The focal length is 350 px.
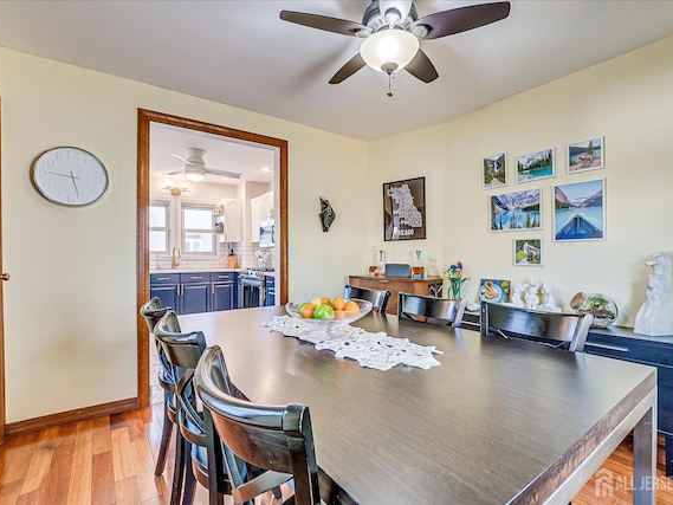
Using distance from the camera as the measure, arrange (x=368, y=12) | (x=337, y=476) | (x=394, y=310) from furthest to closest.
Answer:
(x=394, y=310), (x=368, y=12), (x=337, y=476)

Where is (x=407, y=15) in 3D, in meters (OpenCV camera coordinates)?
(0.33, -1.11, 1.64)

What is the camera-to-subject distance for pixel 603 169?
2319 mm

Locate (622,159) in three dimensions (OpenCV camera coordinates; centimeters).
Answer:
(184, -60, 223)

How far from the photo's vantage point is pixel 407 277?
3351mm

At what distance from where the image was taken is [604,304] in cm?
221

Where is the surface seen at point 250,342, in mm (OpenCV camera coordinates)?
(-344, 358, 1412)

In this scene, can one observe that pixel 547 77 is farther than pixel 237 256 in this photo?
No

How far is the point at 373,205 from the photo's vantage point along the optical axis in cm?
401

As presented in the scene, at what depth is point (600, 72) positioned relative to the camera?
91.7 inches

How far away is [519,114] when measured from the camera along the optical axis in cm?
278

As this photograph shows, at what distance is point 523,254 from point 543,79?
1.29 metres

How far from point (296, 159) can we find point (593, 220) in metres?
2.53

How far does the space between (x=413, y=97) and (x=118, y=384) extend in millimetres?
3112

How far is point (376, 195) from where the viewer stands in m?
3.97

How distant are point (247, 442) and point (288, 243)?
2.96 meters

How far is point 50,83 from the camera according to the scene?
237 cm

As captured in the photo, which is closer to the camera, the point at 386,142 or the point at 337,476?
the point at 337,476

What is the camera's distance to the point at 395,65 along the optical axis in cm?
167

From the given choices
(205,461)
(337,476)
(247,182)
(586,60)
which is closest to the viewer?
(337,476)

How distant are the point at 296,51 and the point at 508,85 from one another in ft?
5.21

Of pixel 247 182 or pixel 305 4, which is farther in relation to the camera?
pixel 247 182

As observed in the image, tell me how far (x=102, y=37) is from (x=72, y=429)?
2.43 meters
